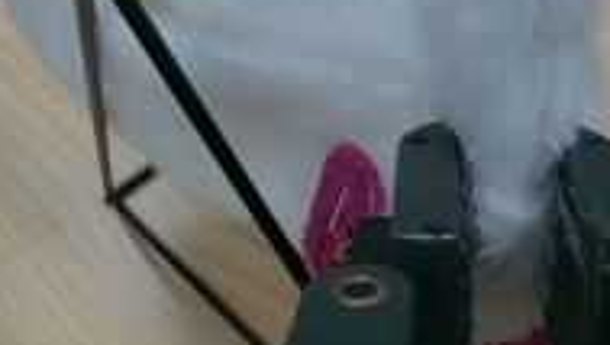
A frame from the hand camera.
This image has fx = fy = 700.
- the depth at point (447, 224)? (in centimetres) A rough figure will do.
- 8 cm or so.
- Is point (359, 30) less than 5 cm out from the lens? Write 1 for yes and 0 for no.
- 0
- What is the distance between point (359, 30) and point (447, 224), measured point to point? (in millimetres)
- approx 39 mm
